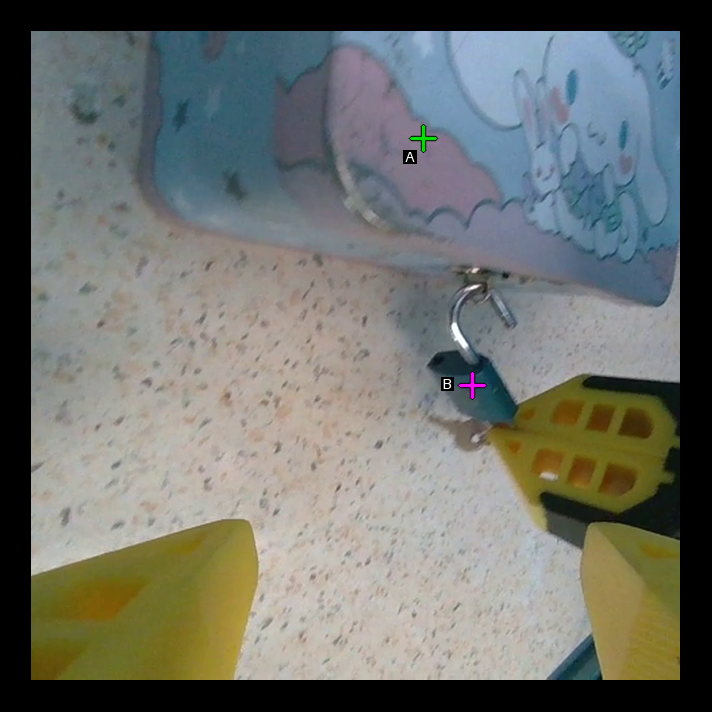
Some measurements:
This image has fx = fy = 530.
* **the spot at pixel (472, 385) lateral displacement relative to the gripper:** 17 mm right
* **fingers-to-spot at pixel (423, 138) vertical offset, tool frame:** 65 mm up
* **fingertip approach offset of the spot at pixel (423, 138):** 30 mm
